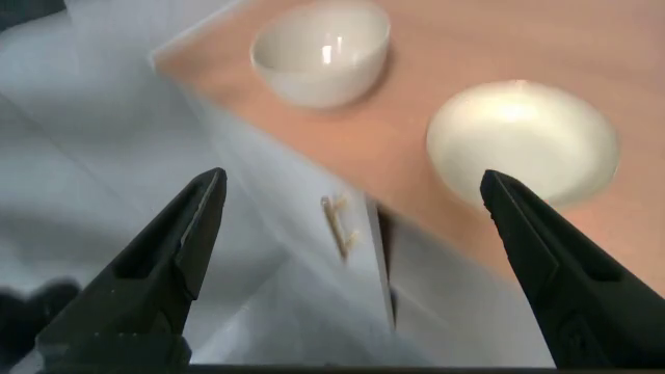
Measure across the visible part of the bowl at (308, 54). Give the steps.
Physical span: about 15.1 cm
Opposite edges: (250, 54), (386, 54)
Span in the image = 386 - 250 = 136 px
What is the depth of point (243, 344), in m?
1.054
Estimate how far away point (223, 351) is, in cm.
106.3
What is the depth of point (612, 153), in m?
0.276
